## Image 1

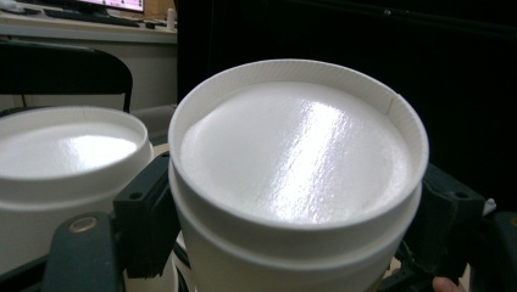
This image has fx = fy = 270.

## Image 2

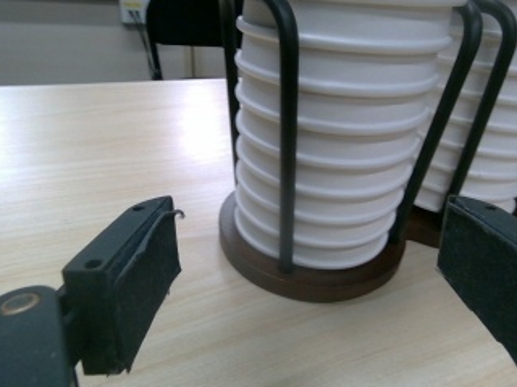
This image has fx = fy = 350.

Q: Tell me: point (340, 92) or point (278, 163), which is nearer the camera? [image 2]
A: It's point (340, 92).
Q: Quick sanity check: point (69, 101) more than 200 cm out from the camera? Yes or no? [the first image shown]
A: no
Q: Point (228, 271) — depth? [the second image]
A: About 18.2 cm.
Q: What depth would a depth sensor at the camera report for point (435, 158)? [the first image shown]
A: Roughly 103.0 cm.
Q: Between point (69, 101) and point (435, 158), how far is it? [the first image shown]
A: 171.8 cm
